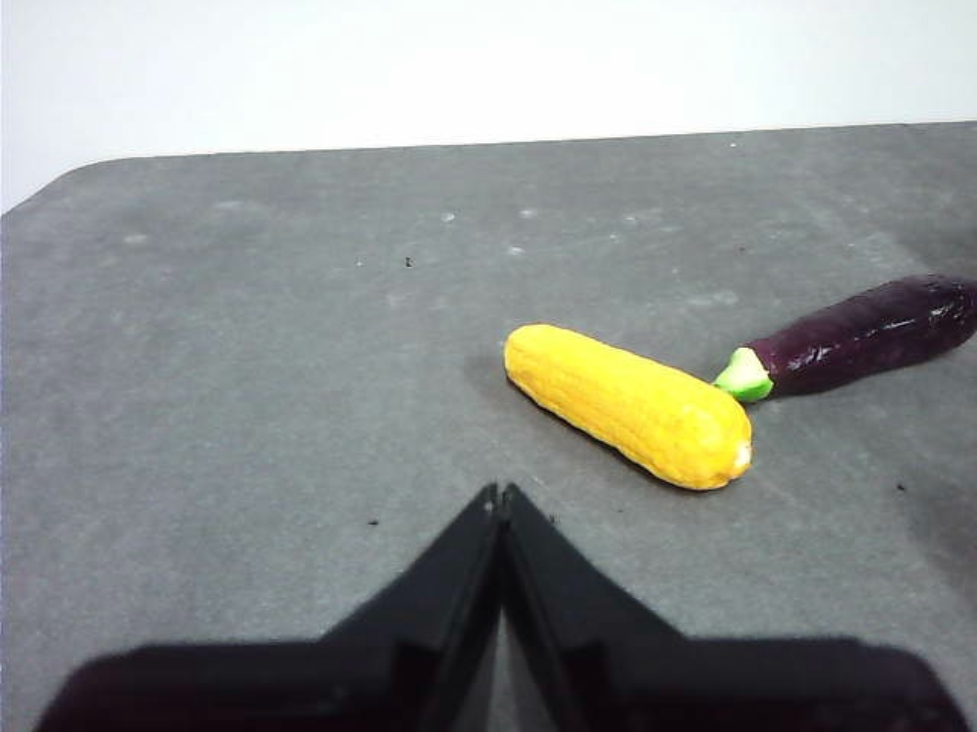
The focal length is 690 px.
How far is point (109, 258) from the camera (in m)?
0.49
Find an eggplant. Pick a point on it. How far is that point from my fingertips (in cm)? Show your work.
Where the fingertips would meet: pixel (499, 506), depth ~ 13.3 cm
Eggplant: pixel (904, 321), depth ~ 34.3 cm
Forward = object depth - fingertip depth = 34.3 - 13.3 = 21.0 cm
Right of the fingertips ~ 19.9 cm
Down from the fingertips ~ -5.0 cm
Straight-line distance = sqrt(forward**2 + right**2 + down**2) = sqrt(21.0**2 + 19.9**2 + (-5.0)**2) = 29.4 cm
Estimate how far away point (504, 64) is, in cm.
67.0
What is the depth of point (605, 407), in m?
0.29
